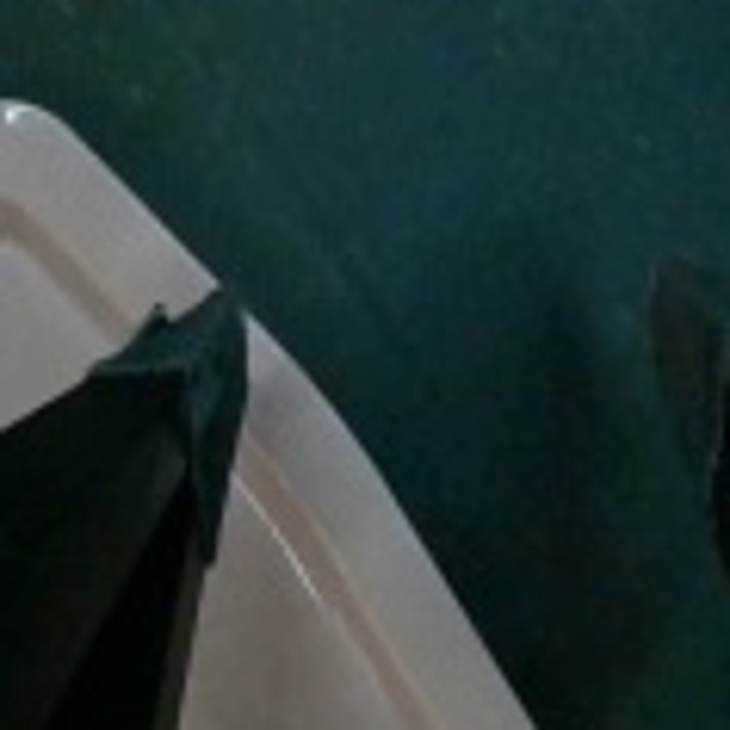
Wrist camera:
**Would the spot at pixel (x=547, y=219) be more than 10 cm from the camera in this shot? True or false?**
true

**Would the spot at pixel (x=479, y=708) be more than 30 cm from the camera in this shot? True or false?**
false

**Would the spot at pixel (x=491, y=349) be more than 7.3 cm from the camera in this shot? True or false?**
true

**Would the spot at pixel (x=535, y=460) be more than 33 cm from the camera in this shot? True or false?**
false

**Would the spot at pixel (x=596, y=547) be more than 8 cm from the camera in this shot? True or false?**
true

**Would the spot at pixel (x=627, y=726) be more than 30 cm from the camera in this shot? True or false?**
false

